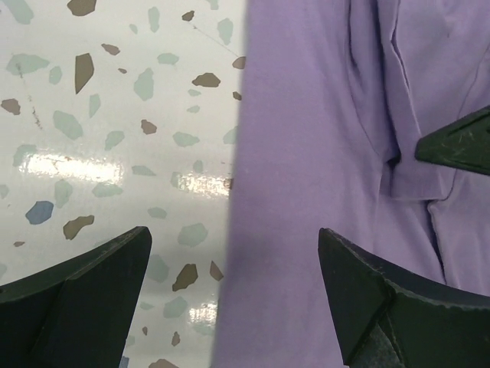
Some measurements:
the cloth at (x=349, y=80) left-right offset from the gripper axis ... Right 3.4 inches
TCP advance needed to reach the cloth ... 5.2 inches
